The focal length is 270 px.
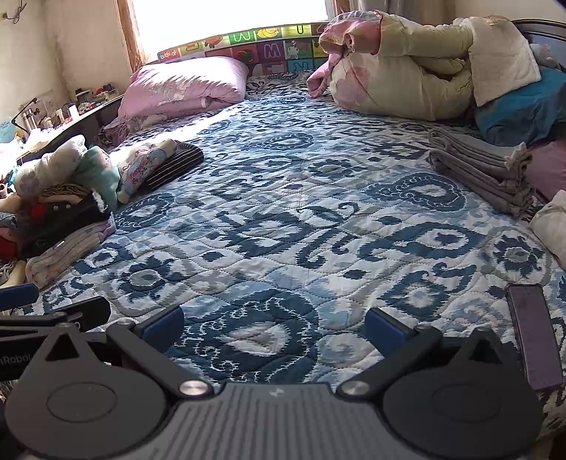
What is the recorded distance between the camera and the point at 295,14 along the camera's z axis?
4.617ft

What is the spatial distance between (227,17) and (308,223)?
1.751 m

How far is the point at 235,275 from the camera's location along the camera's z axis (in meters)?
0.383

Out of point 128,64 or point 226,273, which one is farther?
point 128,64

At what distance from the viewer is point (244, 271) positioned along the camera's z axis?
0.388m

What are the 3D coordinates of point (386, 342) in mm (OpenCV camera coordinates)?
(43, 46, 101)

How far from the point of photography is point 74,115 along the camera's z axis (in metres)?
1.246

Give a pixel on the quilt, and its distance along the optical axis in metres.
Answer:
[296,222], 0.464 metres

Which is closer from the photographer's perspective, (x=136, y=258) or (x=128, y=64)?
(x=136, y=258)

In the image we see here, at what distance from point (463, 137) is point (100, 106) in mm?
1938

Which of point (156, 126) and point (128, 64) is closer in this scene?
point (156, 126)

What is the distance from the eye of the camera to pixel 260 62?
1.572 metres

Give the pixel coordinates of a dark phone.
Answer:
[535, 333]

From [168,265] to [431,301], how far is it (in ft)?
1.269

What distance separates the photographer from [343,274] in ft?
1.193

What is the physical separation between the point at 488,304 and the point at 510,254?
0.423 feet

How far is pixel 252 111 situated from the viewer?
111.1 cm

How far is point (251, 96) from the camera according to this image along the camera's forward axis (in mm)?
1356

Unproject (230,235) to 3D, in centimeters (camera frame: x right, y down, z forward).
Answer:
(-8.8, 0.8, 45.4)
